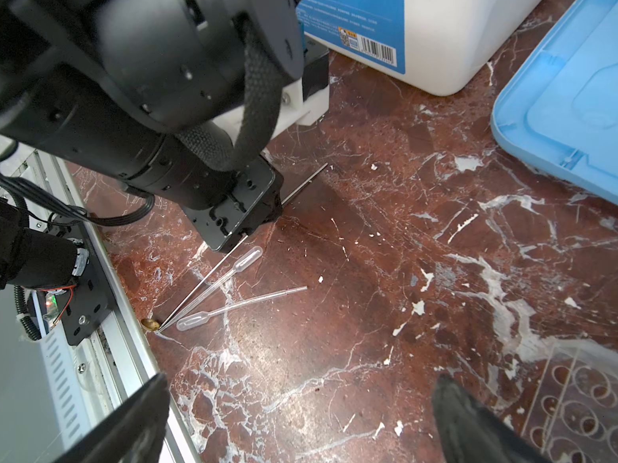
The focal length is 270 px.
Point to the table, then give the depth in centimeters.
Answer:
(379, 248), 23.9 centimeters

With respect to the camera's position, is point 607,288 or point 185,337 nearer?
point 607,288

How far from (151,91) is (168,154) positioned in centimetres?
5.3

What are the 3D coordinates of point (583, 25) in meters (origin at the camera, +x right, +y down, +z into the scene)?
(0.231, -0.163, 0.238)

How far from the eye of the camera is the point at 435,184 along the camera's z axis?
0.242m

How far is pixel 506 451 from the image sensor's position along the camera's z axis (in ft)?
0.207

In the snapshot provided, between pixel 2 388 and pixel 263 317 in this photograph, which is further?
pixel 2 388

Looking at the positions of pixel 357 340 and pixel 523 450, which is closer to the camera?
pixel 523 450

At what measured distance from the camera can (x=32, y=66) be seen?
8.5 cm

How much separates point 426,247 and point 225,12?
208 mm

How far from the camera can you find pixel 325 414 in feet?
0.694

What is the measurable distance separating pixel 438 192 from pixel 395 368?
14.1 cm

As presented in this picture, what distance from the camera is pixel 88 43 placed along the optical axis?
8.2 cm

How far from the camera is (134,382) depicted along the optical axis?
272 millimetres

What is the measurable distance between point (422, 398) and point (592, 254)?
0.151 metres

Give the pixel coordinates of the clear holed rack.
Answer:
[605,401]

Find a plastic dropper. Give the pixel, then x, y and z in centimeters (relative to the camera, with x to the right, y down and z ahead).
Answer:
(233, 270), at (-7.8, 3.8, 27.2)

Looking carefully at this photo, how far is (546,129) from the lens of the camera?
0.728 feet

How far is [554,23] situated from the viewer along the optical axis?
0.254 meters

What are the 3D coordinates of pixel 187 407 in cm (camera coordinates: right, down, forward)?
(-11.5, 15.6, 24.7)
